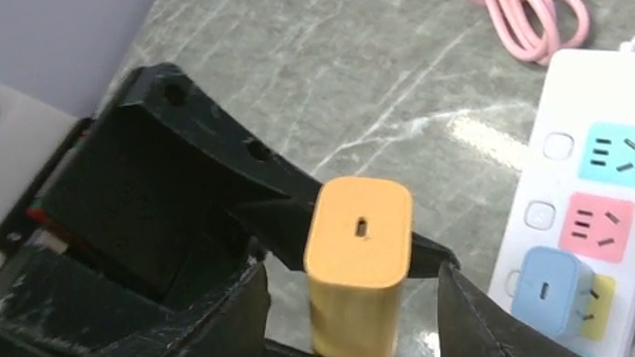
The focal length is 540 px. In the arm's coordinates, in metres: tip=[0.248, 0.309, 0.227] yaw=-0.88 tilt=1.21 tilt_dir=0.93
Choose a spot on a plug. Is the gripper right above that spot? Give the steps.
Plug: at (552, 298)
Spot straight below the gripper: (348, 279)
Gap right in the image ~ 0.019 m
Gap up in the image ~ 0.007 m (measured in the arm's xy plane; from this camera angle, the point appears below the landing spot)
Image right, in the arm's axes = (cos(yaw), sin(yaw)) = (cos(-0.88), sin(-0.88)) = (0.637, -0.771)
Image up, in the arm's axes = (-sin(yaw), cos(yaw)) = (0.771, 0.637)
Move = gap right * image right + gap up * image up = 0.019 * (0.637, -0.771) + 0.007 * (0.771, 0.637) = (0.017, -0.010) m
New position = tip + move = (0.248, 0.309) + (0.017, -0.010) = (0.265, 0.299) m
Distance to move = sqrt(0.017**2 + (-0.010)**2) = 0.01972 m
Lined up (within 0.02 m)? 0.01972 < 0.02, so yes
